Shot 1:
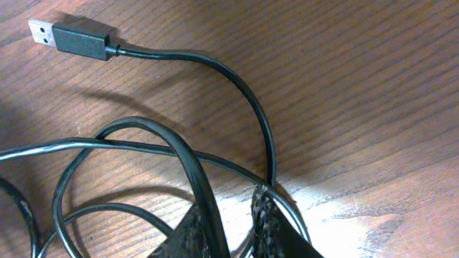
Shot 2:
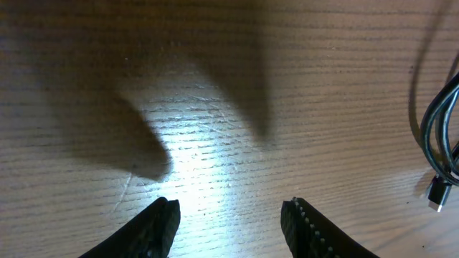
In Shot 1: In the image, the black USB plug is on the left.
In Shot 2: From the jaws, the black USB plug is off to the right as seen in the photo.
